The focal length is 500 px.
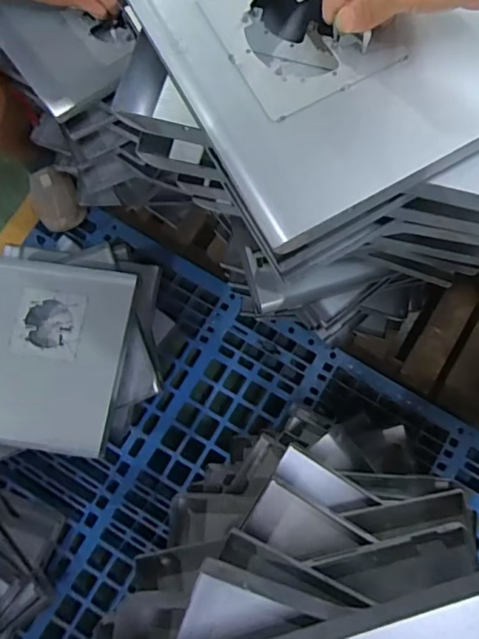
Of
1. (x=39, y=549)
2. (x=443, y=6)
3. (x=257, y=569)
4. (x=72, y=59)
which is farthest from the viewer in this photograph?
(x=39, y=549)

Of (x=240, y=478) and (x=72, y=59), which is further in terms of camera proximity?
(x=72, y=59)

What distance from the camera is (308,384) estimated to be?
41.31 inches

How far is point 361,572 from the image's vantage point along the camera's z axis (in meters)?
0.452

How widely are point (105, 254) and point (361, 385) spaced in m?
0.595

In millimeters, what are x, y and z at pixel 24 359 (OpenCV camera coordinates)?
(-382, 66, 1011)

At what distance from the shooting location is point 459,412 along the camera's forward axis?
1026 millimetres

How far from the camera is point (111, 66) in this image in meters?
0.711

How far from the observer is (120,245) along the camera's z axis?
42.99 inches

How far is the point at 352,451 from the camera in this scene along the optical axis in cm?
68.0

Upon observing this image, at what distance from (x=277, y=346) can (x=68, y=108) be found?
59.0 centimetres

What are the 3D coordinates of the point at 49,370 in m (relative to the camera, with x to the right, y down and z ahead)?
(-0.337, 0.087, 1.005)

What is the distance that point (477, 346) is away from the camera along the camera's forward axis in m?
1.025

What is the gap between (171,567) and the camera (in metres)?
0.524

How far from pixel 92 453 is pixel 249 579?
0.652 m

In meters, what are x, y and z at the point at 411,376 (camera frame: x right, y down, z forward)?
(0.378, 0.119, 1.029)

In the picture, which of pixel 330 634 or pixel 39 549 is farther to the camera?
pixel 39 549

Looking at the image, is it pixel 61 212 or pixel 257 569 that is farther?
pixel 61 212

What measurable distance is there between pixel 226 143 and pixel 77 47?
48.2 cm

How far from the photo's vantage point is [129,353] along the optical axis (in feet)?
3.264

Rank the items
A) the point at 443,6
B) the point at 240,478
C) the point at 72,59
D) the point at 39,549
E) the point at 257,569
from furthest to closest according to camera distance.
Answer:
the point at 39,549, the point at 72,59, the point at 240,478, the point at 257,569, the point at 443,6

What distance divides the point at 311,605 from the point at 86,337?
0.758 meters

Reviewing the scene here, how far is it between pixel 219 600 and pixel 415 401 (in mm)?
743
